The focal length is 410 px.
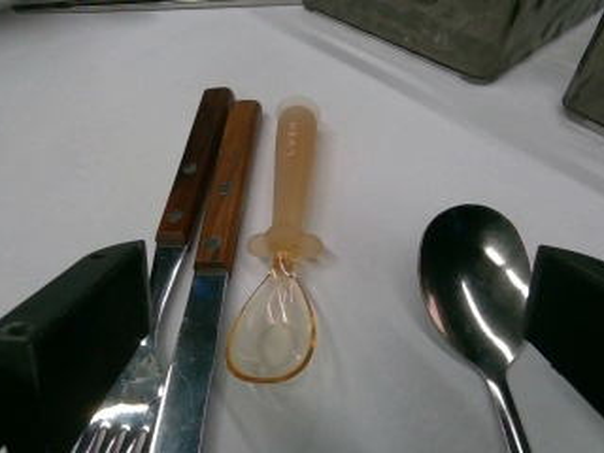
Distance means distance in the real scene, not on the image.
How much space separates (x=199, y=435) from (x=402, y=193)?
11.2cm

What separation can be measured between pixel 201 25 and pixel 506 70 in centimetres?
19.8

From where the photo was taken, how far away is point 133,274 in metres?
0.08

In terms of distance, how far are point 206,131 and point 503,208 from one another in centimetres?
13.0

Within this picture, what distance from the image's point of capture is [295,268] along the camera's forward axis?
0.475ft

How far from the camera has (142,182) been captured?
18.7 cm

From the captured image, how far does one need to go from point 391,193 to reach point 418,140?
3.5 cm

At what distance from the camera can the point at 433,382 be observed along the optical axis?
11.8 centimetres

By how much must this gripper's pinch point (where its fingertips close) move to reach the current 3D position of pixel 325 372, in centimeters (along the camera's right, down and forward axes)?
(0.0, 3.7, 1.1)

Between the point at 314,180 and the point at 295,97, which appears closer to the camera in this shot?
the point at 314,180

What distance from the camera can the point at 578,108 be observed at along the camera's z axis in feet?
0.59

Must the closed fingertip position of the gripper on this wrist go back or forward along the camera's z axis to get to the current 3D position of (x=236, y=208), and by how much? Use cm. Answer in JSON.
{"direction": "forward", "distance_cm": 4.9}

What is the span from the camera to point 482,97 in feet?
0.65

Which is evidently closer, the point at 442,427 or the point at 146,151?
the point at 442,427

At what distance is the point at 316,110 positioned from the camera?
0.20m

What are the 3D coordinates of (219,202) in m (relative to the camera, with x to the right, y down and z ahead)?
(-0.032, -0.009, 0.162)

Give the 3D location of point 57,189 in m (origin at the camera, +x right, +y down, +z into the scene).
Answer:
(-0.116, -0.018, 0.192)

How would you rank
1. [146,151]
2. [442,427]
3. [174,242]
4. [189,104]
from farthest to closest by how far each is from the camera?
[189,104] > [146,151] > [174,242] > [442,427]

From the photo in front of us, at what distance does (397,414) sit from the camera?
11.4cm

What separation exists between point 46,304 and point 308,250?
0.309 ft

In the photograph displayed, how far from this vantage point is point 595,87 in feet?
0.55

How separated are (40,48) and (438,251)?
31.4cm

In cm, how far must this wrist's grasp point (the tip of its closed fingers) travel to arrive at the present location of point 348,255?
3.9

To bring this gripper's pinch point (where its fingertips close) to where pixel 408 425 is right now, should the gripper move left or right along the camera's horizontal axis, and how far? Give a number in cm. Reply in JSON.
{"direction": "right", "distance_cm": 2.2}

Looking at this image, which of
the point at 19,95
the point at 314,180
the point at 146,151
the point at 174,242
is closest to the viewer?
the point at 174,242

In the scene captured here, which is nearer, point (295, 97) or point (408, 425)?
point (408, 425)

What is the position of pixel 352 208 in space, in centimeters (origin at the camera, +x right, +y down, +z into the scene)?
(2.0, -0.7, 16.3)
